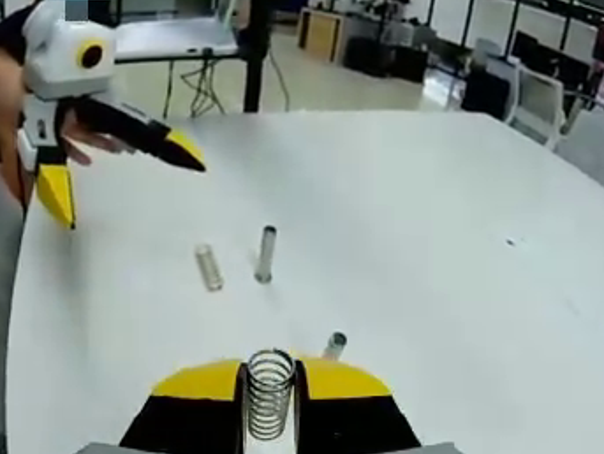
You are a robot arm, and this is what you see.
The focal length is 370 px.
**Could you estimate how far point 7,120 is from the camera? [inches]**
Around 9.6 in

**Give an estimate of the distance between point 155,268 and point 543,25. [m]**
Around 5.914 m

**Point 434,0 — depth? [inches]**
Around 198.0 in

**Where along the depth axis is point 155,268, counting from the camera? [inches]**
Around 13.1 in

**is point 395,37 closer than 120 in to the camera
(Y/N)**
N

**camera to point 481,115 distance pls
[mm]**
Around 1081 mm

